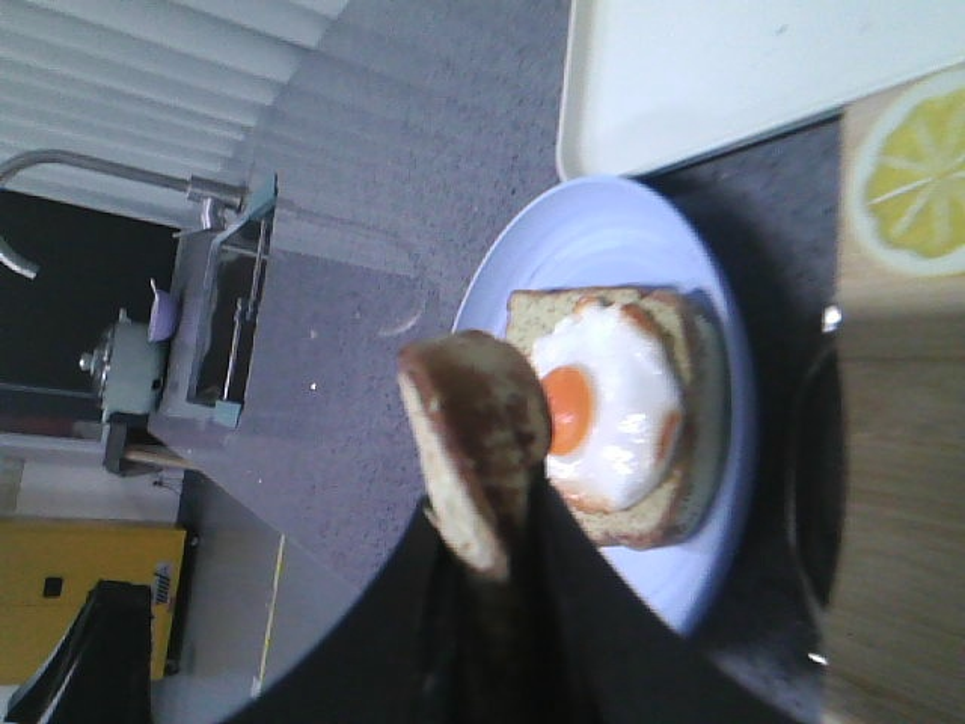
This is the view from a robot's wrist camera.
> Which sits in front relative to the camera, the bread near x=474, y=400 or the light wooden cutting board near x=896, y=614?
the bread
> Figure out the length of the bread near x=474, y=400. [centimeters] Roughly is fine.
approximately 3 centimetres
